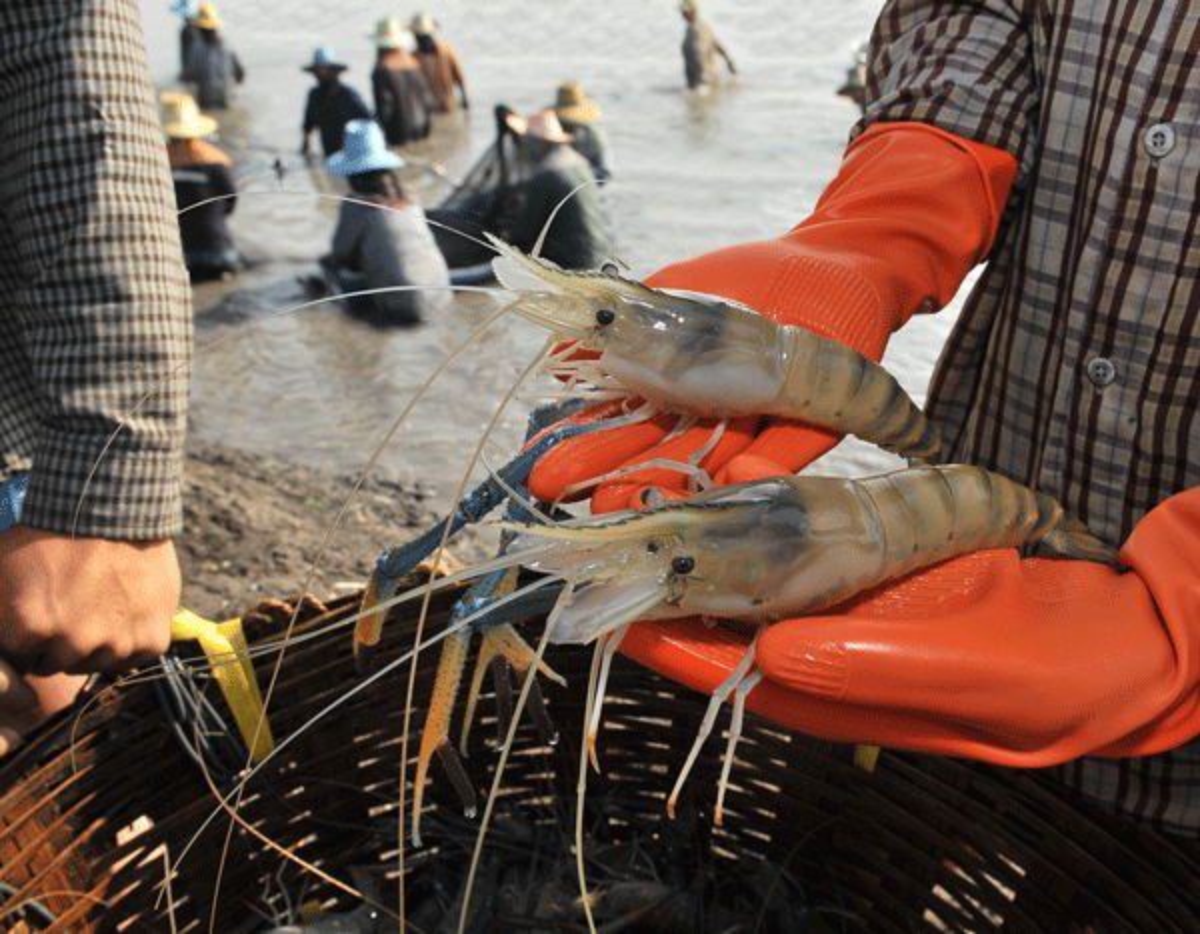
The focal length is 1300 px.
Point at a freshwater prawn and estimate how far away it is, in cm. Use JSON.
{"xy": [775, 557], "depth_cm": 44.5}
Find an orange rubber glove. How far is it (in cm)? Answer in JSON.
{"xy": [819, 289], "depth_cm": 53.6}
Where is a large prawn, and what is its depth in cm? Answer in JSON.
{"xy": [663, 377], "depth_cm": 51.7}
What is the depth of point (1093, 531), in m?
0.547
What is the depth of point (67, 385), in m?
0.533
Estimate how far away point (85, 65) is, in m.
0.525
